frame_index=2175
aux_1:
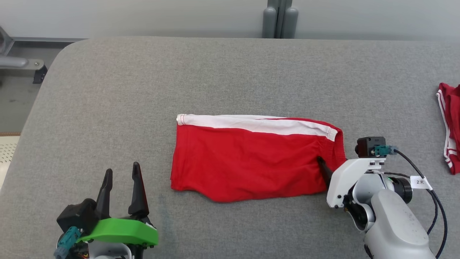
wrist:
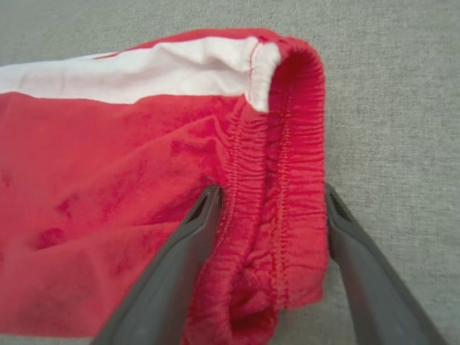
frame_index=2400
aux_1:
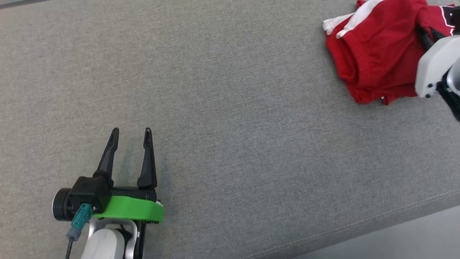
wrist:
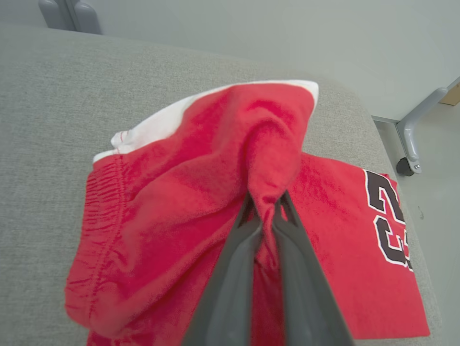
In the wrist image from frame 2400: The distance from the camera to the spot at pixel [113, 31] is 0.548 m.
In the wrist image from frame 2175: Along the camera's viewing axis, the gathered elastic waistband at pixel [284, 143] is 0.098 m out.
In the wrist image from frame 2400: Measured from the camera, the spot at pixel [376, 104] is 0.717 m away.
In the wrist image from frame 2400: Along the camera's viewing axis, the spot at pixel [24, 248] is 0.171 m out.
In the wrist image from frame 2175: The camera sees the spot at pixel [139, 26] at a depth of 0.188 m.
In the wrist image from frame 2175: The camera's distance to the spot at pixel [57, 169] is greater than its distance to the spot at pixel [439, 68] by 0.042 m.
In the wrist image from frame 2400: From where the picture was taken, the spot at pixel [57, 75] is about 0.248 m away.
